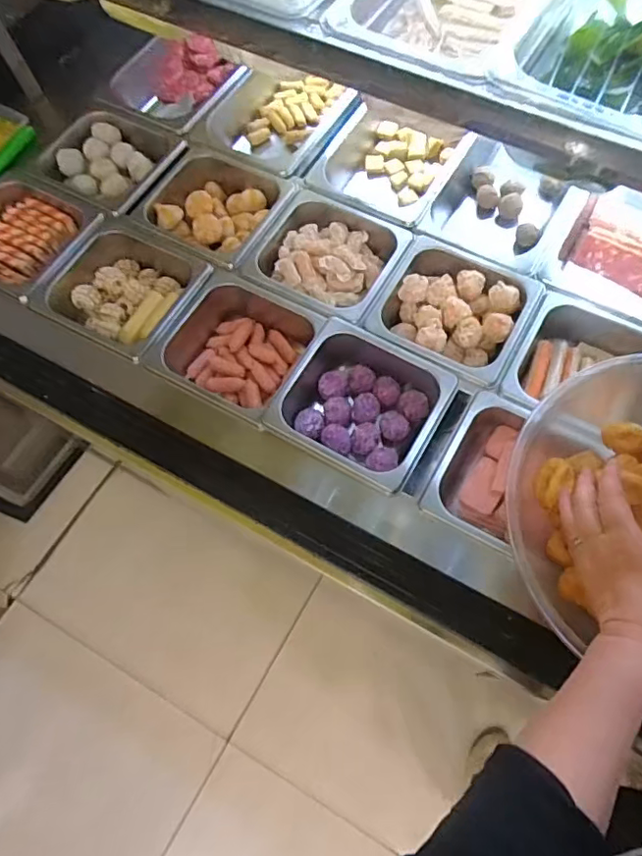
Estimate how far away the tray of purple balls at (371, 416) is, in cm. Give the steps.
Edge pixels: (296, 371), (428, 442)
Real size ≈ 17.5 cm
Size in the image = √((428 − 296)² + (442 − 371)²) = 150 px
Focal length ≈ 560 px
Depth = focal length × real size ÷ size in the image = 560 × 17.5 ÷ 150 = 65.3 cm
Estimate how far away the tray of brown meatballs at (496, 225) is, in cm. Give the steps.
Edge pixels: (447, 181), (558, 248)
Real size ≈ 18.3 cm
Size in the image = √((558 − 447)² + (248 − 181)²) = 130 px
Depth = focal length × real size ÷ size in the image = 560 × 18.3 ÷ 130 = 78.8 cm
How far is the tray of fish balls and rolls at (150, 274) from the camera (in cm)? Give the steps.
Edge pixels: (29, 305), (212, 268)
Real size ≈ 23.6 cm
Size in the image = √((212 − 29)² + (305 − 268)²) = 187 px
Depth = focal length × real size ÷ size in the image = 560 × 23.6 ÷ 187 = 70.7 cm
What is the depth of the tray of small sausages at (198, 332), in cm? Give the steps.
Edge pixels: (171, 322), (286, 387)
Real size ≈ 16.2 cm
Size in the image = √((286 − 171)² + (387 − 322)²) = 132 px
Depth = focal length × real size ÷ size in the image = 560 × 16.2 ÷ 132 = 68.7 cm
